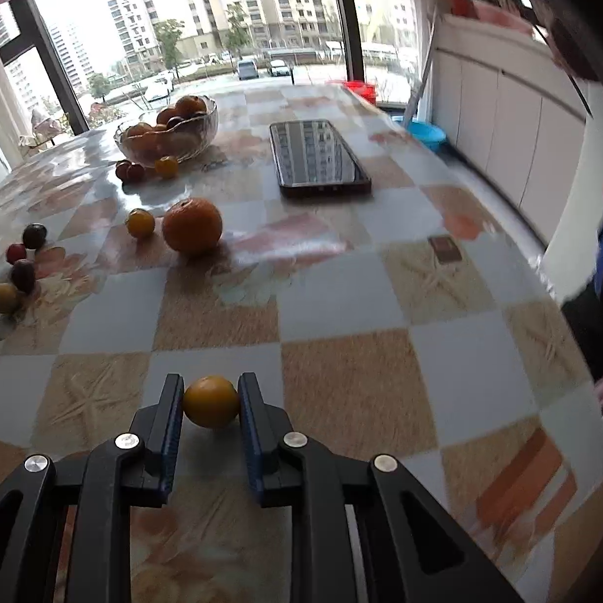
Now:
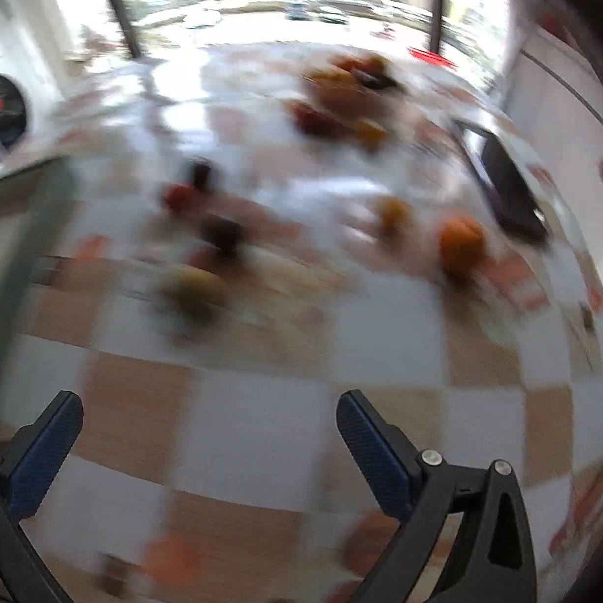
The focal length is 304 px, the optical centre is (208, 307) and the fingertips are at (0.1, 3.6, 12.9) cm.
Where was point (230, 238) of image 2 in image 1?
[31, 275]
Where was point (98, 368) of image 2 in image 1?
out of view
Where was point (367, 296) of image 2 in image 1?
[102, 292]
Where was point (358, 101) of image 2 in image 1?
[163, 143]
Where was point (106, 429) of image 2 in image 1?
out of view
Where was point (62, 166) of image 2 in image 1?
out of view
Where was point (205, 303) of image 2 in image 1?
[15, 317]
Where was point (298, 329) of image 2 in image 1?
[50, 324]
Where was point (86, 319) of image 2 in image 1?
out of view
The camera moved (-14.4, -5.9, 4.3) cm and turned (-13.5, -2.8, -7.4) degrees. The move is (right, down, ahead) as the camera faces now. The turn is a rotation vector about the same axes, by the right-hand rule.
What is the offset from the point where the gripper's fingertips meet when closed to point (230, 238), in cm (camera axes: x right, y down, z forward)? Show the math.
Match in image 1: (31, 275)
Lens distortion: too large to triangulate
Depth by eye ≈ 16.4 cm
Right of the camera = (x − centre x) × depth ÷ focal length = (230 − 208) × 16.4 ÷ 304 = 1.2 cm
Down from the camera = (y − centre y) × depth ÷ focal length = (238 − 307) × 16.4 ÷ 304 = -3.7 cm
From the fingertips = (right, down, depth) − fingertips = (1.2, -3.7, 16.4) − (0.1, 3.6, 12.9) = (1.1, -7.3, 3.5) cm
Between the fingers? no
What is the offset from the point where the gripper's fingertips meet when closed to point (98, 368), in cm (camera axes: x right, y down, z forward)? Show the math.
Match in image 1: out of view, so can't triangulate
Depth by eye ≈ 16.2 cm
Right of the camera ≈ -6.2 cm
Down from the camera ≈ 3.4 cm
From the fingertips = (right, down, depth) − fingertips = (-6.2, 3.4, 16.2) − (0.1, 3.6, 12.9) = (-6.3, -0.2, 3.3) cm
Between the fingers? no
